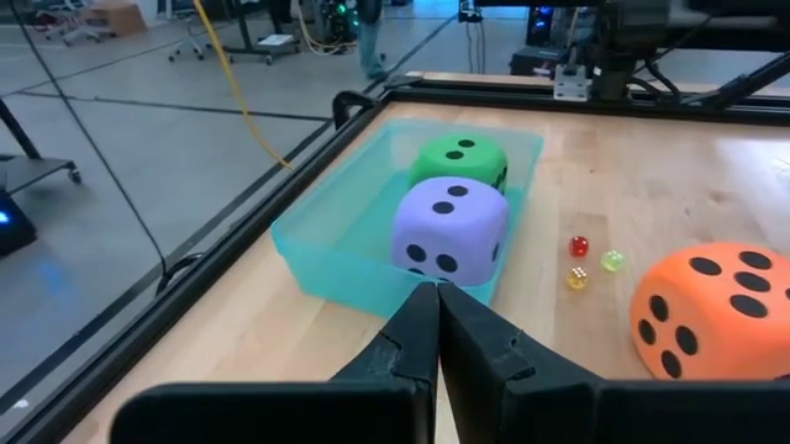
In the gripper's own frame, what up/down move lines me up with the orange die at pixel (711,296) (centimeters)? Down by 5.9 cm
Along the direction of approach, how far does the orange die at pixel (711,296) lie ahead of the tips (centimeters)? 10.2 cm
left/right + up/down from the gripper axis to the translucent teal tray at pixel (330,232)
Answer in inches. Left by 3.1 in / down by 3.4 in
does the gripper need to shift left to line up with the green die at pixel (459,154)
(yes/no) No
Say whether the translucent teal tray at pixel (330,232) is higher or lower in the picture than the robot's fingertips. Higher
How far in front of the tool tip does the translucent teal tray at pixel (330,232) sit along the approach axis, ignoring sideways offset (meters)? 0.273 m
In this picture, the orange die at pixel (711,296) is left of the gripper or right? Right
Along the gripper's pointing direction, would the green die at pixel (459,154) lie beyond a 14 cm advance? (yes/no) Yes
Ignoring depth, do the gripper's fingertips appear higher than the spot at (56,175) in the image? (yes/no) No
